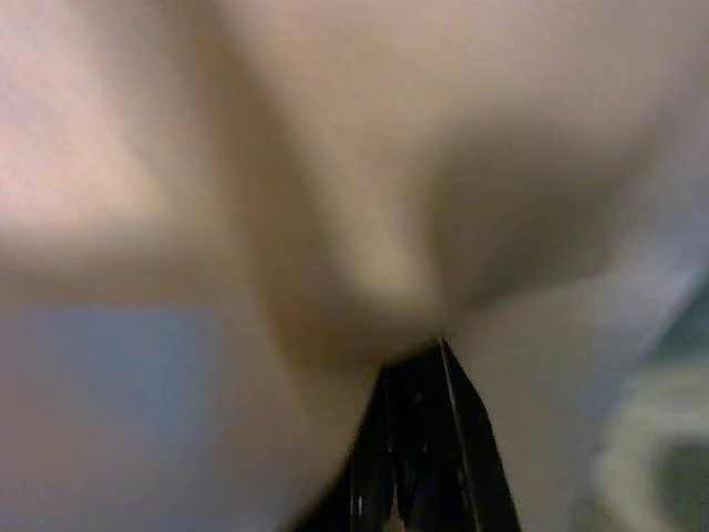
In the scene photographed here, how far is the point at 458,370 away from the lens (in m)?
0.079

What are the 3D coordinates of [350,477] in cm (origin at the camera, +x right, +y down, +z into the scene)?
(-0.1, 3.1, 6.6)

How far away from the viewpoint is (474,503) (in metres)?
0.060

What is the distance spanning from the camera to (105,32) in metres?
0.108

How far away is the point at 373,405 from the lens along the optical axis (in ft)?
0.226

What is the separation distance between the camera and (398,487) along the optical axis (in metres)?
0.074

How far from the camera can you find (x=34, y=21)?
94 millimetres

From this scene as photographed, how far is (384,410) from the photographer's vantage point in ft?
0.217

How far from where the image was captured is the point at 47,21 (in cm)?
9.5

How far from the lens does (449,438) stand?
6.9cm
